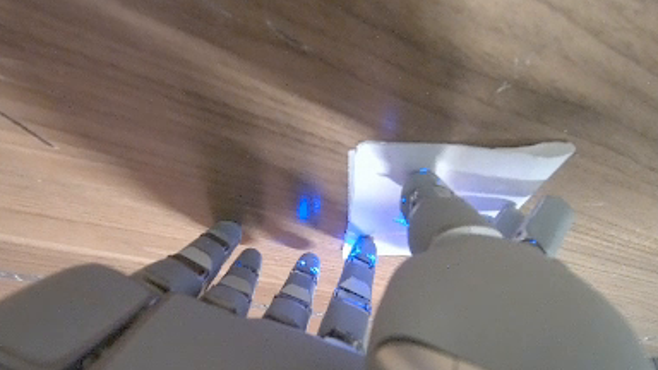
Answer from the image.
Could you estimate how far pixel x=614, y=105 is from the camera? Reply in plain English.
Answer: Around 12.9 centimetres.
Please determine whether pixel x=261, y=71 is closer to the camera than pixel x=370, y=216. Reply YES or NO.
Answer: YES.
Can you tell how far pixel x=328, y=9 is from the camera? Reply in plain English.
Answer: It's 9.9 centimetres away.
